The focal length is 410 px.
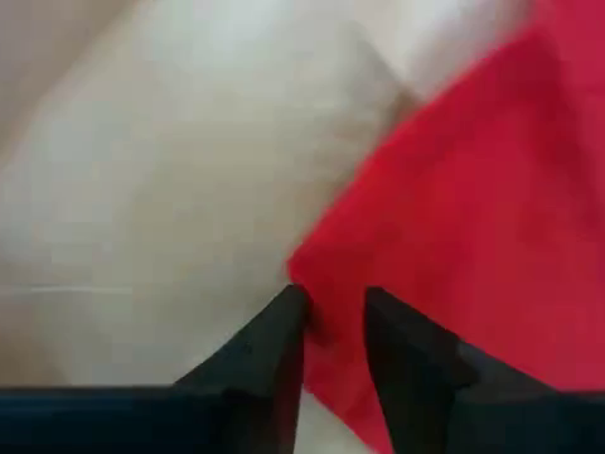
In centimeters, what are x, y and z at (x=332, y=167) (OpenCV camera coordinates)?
(0.8, -1.6, 10.8)

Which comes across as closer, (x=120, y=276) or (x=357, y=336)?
(x=120, y=276)

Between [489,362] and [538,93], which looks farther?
[538,93]

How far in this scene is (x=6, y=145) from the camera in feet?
0.265

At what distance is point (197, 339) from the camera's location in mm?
106

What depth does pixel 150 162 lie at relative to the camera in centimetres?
9.1

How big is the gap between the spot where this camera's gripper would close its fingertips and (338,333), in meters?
0.012

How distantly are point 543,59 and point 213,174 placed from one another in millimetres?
103

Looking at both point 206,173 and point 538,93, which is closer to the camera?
point 206,173

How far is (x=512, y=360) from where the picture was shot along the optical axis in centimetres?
14.7

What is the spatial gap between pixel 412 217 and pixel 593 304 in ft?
0.300

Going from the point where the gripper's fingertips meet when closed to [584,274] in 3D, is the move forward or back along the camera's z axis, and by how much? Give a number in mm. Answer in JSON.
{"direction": "forward", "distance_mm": 39}

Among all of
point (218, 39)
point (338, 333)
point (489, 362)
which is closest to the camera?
point (489, 362)

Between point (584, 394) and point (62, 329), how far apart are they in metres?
0.099

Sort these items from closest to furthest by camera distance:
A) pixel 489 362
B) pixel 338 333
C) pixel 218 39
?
pixel 489 362, pixel 218 39, pixel 338 333

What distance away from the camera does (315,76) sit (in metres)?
0.101

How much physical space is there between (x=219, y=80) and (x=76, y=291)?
0.059m

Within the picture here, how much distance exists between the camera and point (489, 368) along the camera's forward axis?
0.063 meters

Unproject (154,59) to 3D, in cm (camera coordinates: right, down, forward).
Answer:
(-3.2, -3.6, 8.7)

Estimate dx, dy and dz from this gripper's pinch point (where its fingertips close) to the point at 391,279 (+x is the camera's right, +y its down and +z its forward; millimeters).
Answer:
(17, -5, 11)

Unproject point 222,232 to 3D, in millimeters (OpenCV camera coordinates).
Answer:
(-20, 1, 102)

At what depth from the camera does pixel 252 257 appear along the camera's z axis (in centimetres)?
10.6

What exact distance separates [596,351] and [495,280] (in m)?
0.064

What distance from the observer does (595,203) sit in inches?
5.56

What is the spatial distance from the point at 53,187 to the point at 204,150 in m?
0.033

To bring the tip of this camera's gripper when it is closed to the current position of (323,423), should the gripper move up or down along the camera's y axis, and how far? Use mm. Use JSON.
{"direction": "down", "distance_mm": 41}

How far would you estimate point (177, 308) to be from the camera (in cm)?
10.2
